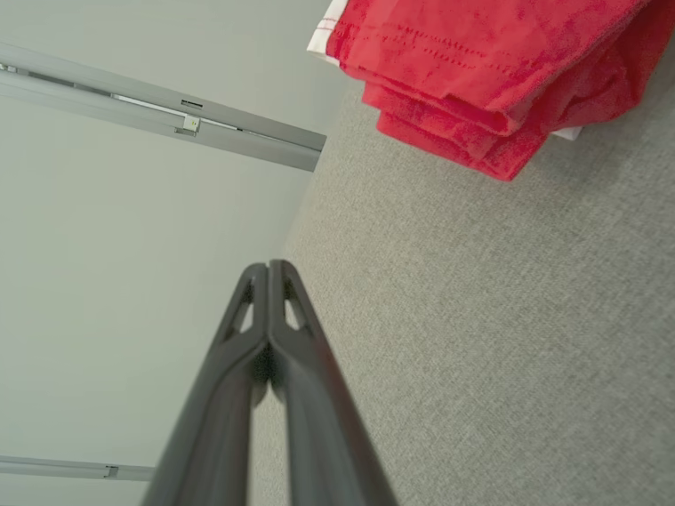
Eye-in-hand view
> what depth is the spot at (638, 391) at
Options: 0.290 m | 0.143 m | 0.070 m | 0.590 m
0.143 m
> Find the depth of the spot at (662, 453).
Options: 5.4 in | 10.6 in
5.4 in
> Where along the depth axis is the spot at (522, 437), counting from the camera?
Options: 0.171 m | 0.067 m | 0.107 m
0.171 m
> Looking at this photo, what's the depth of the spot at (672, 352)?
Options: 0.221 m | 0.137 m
0.137 m
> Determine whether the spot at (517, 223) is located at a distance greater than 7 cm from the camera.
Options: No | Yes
Yes
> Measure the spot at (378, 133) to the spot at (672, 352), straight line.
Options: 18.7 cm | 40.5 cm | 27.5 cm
18.7 cm
